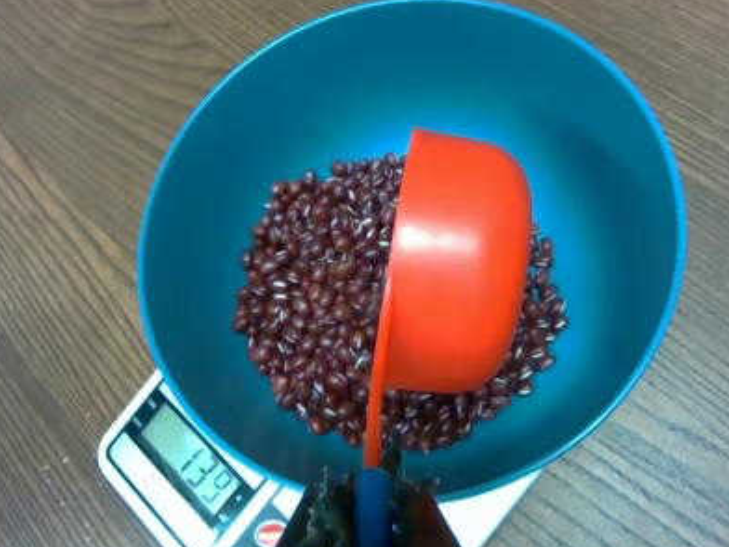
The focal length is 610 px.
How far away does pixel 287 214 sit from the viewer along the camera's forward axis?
0.821 ft

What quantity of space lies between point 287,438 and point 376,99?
0.137 metres

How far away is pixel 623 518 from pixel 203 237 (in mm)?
196

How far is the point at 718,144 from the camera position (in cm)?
27.9

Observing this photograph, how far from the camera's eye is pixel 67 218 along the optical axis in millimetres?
343

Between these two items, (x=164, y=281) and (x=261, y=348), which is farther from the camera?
(x=261, y=348)

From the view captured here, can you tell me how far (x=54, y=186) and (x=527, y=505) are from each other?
30.5cm

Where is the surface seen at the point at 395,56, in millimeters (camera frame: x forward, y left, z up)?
(230, -12, 82)

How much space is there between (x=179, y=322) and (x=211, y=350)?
16mm

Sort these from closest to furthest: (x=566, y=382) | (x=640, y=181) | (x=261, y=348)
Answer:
(x=640, y=181)
(x=566, y=382)
(x=261, y=348)

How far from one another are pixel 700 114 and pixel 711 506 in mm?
181

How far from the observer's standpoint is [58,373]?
30.9 centimetres

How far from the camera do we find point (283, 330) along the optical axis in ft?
0.746

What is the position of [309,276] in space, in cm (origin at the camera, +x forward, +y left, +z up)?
(23.3, 2.1, -0.1)

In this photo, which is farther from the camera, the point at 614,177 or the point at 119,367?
the point at 119,367

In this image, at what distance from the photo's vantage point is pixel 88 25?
0.397m

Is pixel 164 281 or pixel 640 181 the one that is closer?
pixel 640 181

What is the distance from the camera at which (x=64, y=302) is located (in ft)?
1.062

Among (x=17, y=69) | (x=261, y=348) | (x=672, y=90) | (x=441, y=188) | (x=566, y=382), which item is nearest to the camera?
(x=441, y=188)

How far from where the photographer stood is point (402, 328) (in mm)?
137

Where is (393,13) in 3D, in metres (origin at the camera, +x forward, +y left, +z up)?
(0.215, -0.010, 0.092)

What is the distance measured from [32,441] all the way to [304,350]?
6.64 inches

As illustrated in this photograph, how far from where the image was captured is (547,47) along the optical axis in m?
0.199
